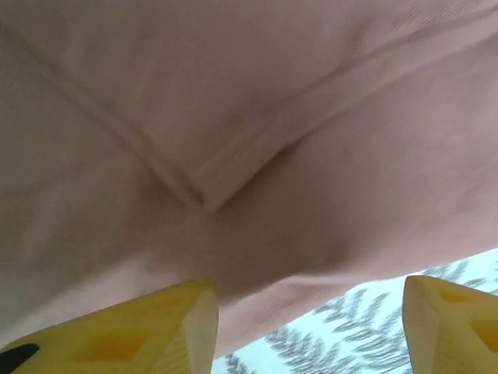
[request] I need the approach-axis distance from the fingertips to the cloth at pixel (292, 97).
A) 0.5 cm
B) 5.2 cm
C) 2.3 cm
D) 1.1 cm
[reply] B)
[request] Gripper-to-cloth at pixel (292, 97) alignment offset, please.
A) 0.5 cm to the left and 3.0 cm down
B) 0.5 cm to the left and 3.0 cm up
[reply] B)
